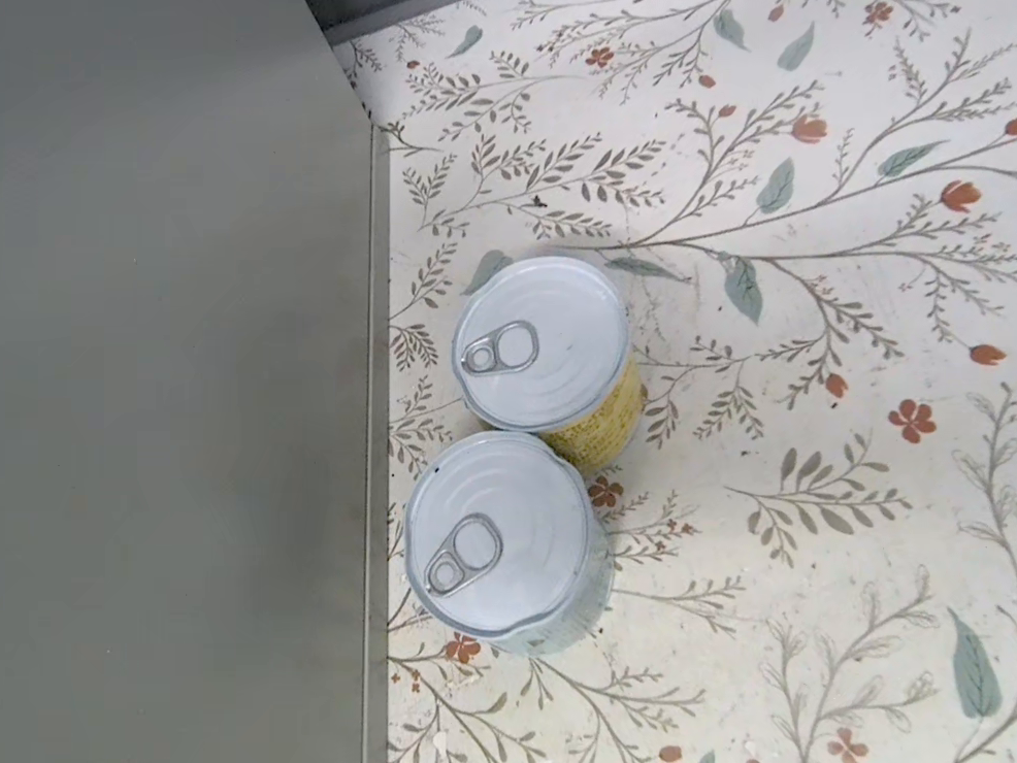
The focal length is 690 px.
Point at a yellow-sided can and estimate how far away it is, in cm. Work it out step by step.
Position in the image: (545, 366)
Opposite edges: (517, 430), (600, 270)
Span in pixels = sqrt((600 - 517)**2 + (430 - 270)**2) = 180 px
Real span ~ 7.2 cm
Distance from the camera = focal length * real span / span in pixels = 690 * 7.2 / 180 = 27.6 cm
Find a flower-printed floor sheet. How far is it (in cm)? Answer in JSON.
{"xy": [1006, 164], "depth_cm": 31.1}
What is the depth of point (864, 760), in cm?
25.1
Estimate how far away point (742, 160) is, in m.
0.354
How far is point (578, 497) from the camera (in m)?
0.257
